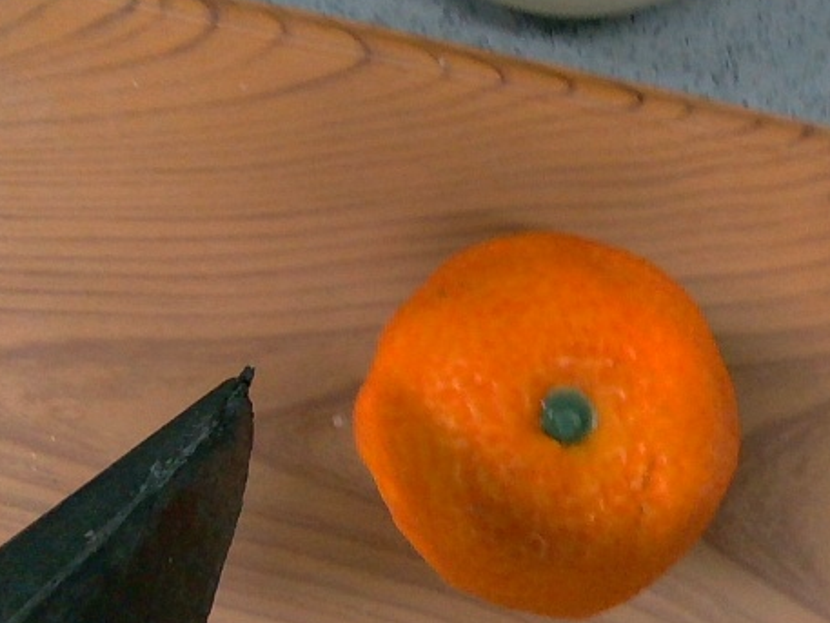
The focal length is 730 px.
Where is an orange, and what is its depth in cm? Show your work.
Location: (547, 422)
Edges: (419, 289), (682, 552)
Size in the image = sqrt((682 - 419)**2 + (552 - 289)**2) = 372 px
Real size ~ 6.3 cm
Distance = focal length * real size / size in the image = 730 * 6.3 / 372 = 12.4 cm
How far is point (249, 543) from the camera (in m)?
0.177
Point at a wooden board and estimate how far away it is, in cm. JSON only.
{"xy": [167, 186], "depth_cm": 19.4}
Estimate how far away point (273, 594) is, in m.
0.175
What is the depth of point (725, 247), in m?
0.192
